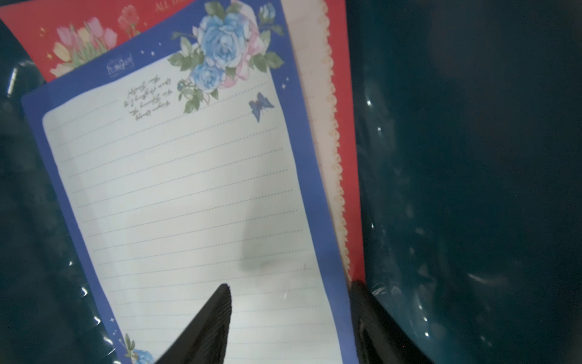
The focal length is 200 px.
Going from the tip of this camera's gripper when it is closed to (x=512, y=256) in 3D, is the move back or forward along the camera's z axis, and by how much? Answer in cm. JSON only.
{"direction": "back", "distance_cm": 1.8}

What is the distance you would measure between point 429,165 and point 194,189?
0.10 meters

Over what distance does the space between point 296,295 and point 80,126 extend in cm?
14.2

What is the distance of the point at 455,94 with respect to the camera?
72mm

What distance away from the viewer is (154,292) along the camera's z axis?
0.12 m

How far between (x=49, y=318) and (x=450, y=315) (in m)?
0.23

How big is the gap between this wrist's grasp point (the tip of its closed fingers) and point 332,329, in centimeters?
2.7

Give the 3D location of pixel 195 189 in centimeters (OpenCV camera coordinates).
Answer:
(-4.6, 0.5, 10.1)

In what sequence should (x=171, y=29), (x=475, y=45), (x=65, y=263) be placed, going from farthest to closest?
(x=65, y=263), (x=171, y=29), (x=475, y=45)

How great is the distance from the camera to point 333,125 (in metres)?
0.09

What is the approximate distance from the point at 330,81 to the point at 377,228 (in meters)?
0.06

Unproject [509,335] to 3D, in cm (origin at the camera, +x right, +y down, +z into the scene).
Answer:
(8.9, 5.9, 8.2)

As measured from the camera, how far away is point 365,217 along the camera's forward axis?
0.09 meters

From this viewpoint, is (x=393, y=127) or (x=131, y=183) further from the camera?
(x=131, y=183)

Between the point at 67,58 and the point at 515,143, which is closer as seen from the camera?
the point at 515,143

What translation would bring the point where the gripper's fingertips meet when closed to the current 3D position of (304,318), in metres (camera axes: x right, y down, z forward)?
(0.007, 0.014, 0.005)

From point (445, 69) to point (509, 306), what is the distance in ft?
0.29

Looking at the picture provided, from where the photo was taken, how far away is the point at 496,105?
70 millimetres

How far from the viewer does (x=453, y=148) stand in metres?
0.07

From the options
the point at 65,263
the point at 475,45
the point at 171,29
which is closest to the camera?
the point at 475,45

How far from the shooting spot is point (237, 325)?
11.1 centimetres

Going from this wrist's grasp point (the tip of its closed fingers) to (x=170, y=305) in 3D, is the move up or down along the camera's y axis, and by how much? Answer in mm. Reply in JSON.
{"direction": "down", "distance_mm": 19}

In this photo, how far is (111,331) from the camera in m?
0.14

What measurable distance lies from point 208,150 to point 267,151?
0.096 feet

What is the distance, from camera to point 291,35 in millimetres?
81

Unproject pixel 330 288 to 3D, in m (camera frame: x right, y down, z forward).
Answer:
(0.020, 0.048, 0.096)
